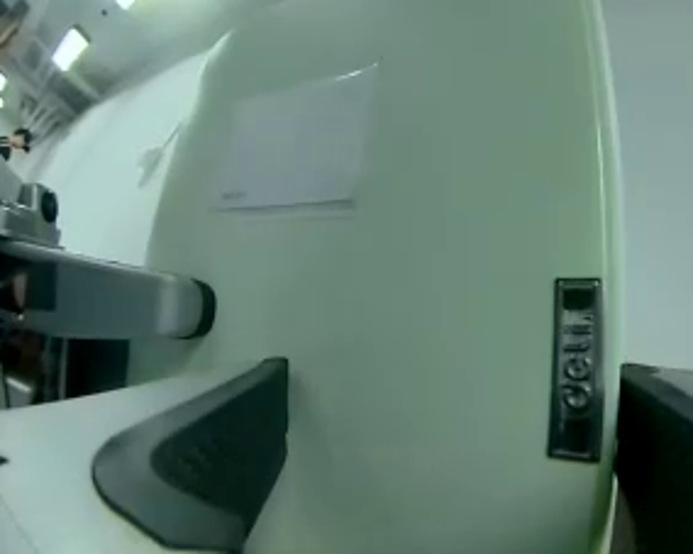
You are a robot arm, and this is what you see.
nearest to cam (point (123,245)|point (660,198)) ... Point (660,198)
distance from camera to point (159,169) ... 1.219 metres
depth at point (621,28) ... 0.452 metres
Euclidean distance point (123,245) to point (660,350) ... 1.288 metres
